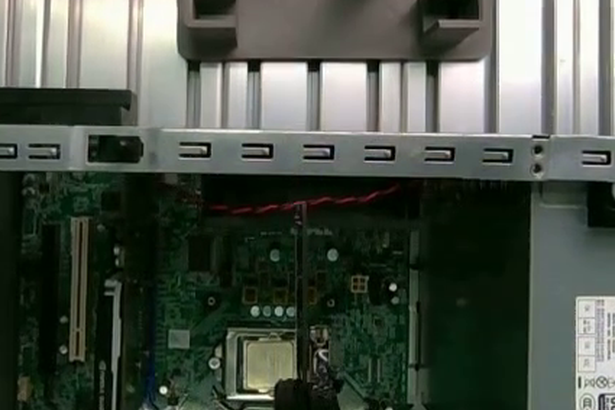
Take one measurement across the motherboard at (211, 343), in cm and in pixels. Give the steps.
True span ≈ 24.2 cm
Endpoints: (21, 337), (408, 350)
Span in pixels = √((408 − 21)² + (350 − 337)²) = 387 px
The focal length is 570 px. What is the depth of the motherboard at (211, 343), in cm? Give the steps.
Depth = focal length × true span / span in pixels = 570 × 24.2 / 387 = 35.6 cm
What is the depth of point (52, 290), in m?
0.350
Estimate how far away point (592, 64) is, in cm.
38.3
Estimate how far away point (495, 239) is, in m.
0.255
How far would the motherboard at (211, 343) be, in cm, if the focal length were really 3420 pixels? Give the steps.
Depth = focal length × true span / span in pixels = 3420 × 24.2 / 387 = 213.9 cm
